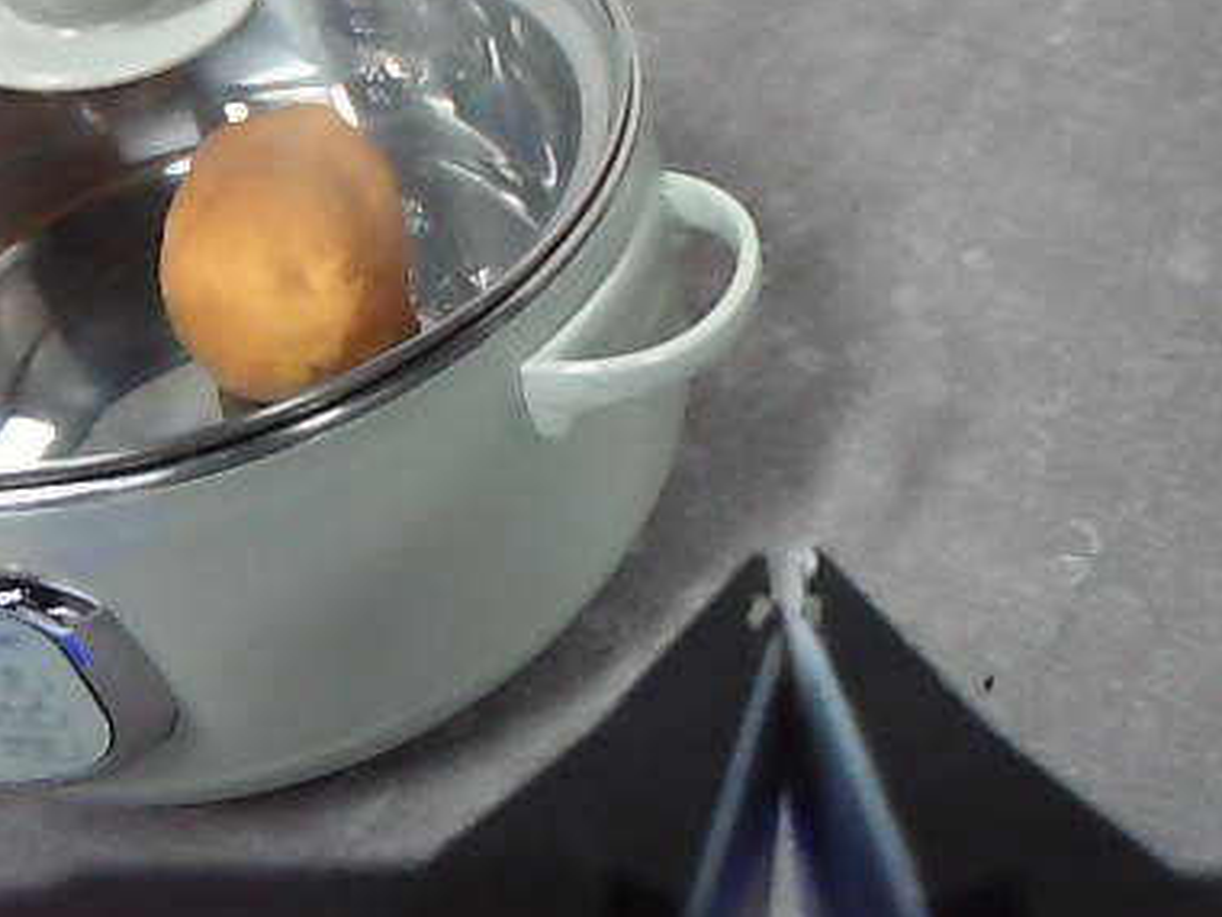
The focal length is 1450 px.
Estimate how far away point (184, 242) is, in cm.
37.0
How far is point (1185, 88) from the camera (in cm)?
57.4
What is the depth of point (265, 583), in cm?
29.9
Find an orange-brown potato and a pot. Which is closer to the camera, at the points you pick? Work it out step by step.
Orange-brown potato: pixel (287, 249), depth ≈ 36.6 cm
Pot: pixel (49, 564), depth ≈ 27.8 cm
Compare the depths: 27.8 < 36.6
Closer: pot
